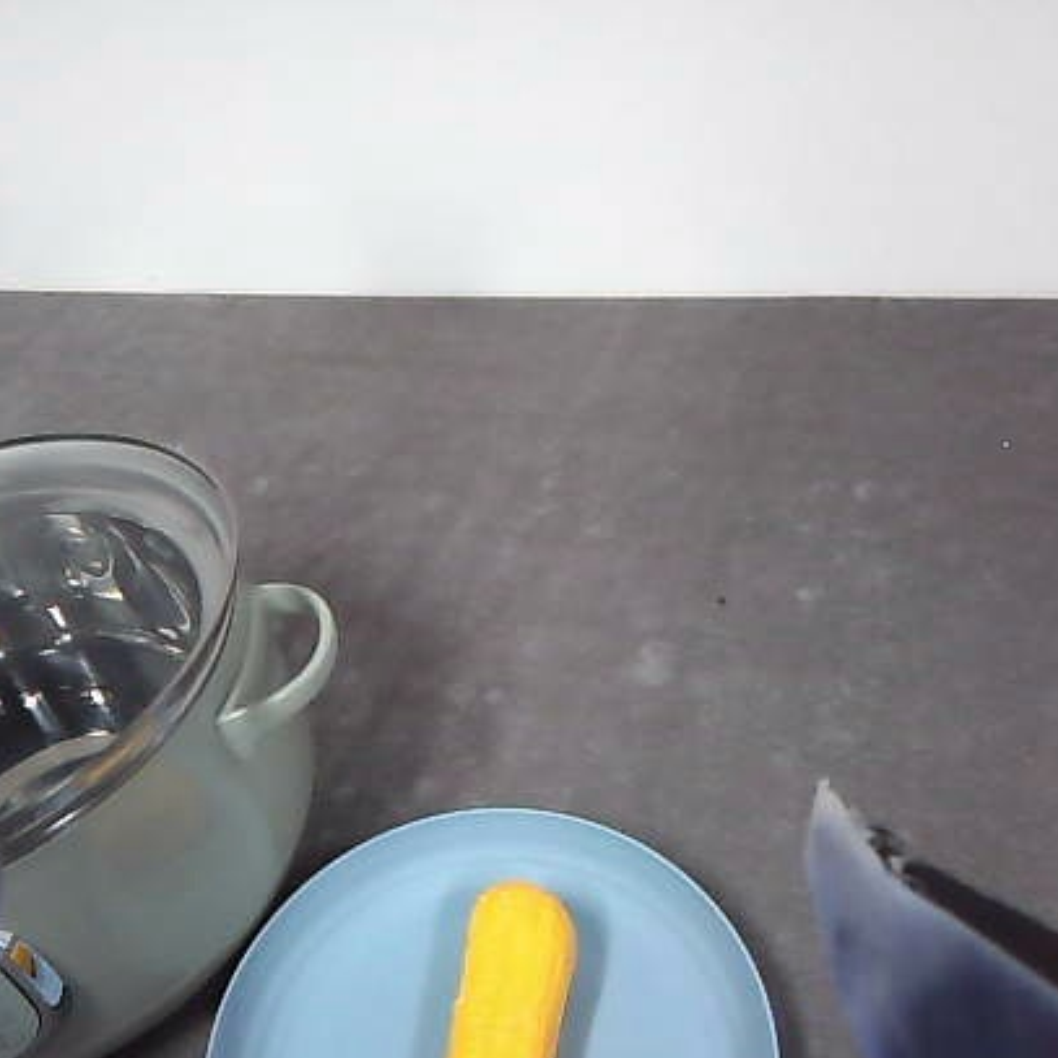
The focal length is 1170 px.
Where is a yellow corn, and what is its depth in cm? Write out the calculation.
Pixel: (523, 934)
Edges: (452, 1021), (557, 1042)
Span in pixels = √((557 - 452)² + (1042 - 1021)²) = 107 px
Physical span ≈ 3.6 cm
Depth = focal length · physical span / span in pixels = 1170 · 3.6 / 107 = 39.4 cm
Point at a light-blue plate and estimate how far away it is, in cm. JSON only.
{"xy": [331, 1030], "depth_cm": 44.3}
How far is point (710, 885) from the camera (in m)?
0.47
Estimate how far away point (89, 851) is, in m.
0.38
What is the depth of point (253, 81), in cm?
78.7
